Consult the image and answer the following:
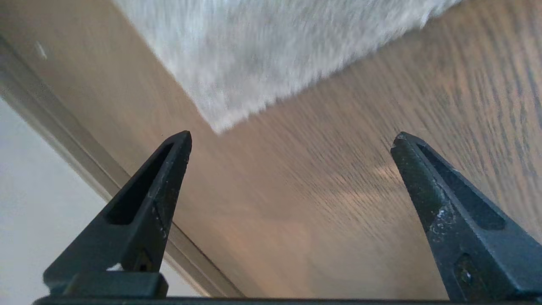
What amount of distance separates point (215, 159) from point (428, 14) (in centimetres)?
30.6

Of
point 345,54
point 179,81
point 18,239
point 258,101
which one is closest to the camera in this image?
point 345,54

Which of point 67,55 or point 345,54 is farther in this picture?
point 67,55

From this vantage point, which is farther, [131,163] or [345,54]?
[131,163]

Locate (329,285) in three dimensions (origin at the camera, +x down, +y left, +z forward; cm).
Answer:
(21.5, -9.4, 44.5)

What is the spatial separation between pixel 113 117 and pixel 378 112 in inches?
18.45

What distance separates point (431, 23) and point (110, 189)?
658 mm

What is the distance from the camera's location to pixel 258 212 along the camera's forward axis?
0.424 meters

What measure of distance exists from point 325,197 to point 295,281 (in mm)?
277

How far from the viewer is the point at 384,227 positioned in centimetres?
28.7

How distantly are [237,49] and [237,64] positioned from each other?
0.050 ft

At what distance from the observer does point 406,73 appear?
18.2 centimetres

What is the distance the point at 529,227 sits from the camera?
19.9 centimetres

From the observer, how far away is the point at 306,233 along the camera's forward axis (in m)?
0.383

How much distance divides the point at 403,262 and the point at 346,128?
18.0cm

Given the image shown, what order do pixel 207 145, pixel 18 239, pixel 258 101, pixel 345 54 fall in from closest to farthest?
pixel 345 54 < pixel 258 101 < pixel 207 145 < pixel 18 239

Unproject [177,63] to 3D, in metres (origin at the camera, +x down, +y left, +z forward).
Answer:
(-0.100, 0.105, 0.302)

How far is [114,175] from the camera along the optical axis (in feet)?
2.015

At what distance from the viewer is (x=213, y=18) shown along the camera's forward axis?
0.232 meters

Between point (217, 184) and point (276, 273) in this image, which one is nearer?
point (217, 184)

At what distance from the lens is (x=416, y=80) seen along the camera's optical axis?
182 mm

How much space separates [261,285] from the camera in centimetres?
62.9

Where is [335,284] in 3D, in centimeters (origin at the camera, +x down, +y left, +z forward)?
(20.7, -10.1, 43.1)
